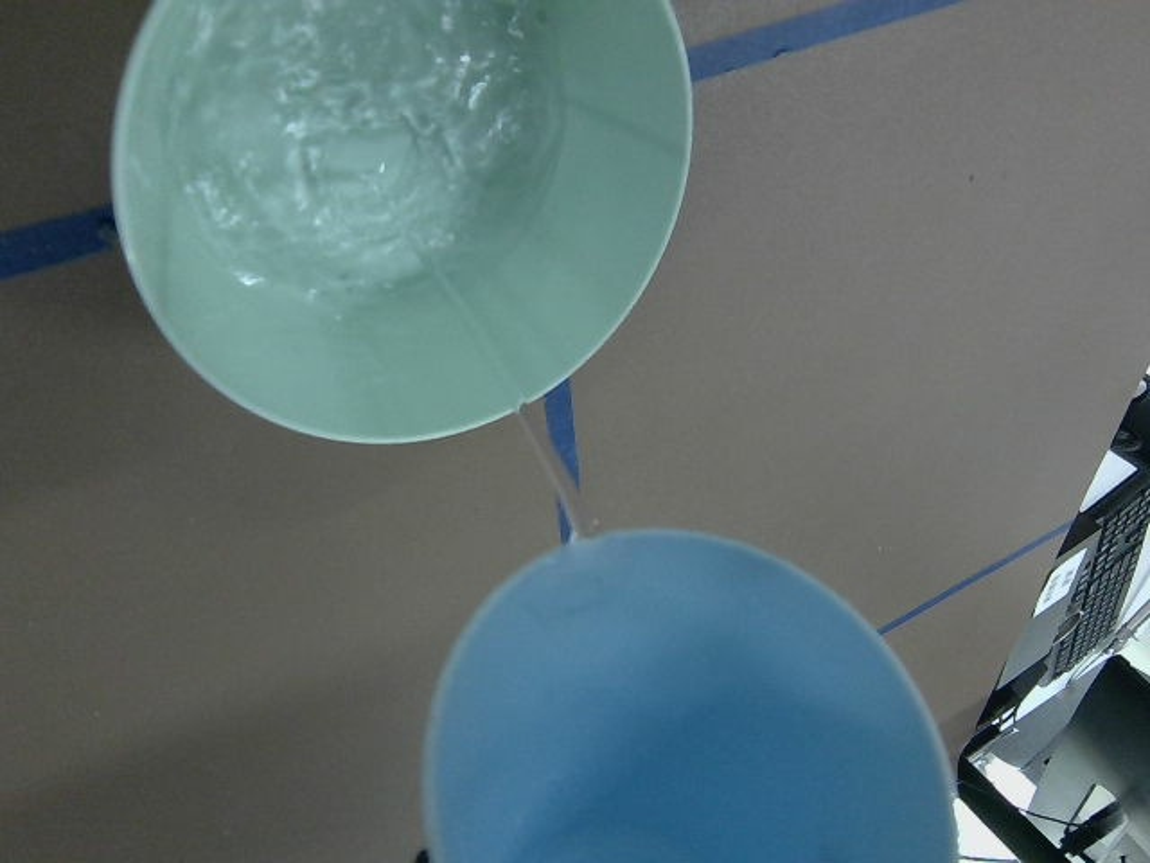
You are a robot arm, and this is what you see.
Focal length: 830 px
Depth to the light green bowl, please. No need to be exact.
200mm
